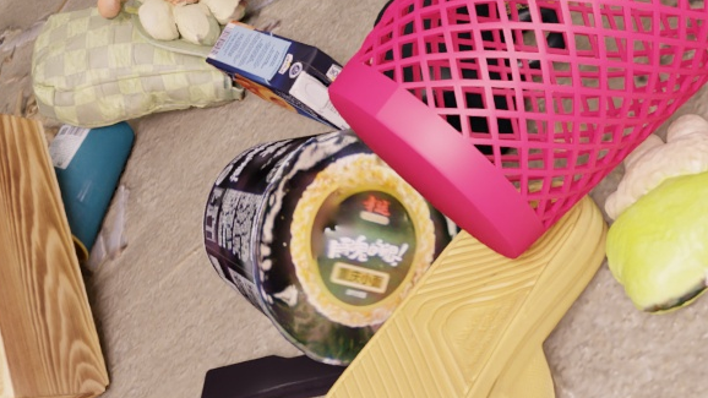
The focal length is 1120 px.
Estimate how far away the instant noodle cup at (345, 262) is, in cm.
67.1
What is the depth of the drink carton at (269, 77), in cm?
83.1
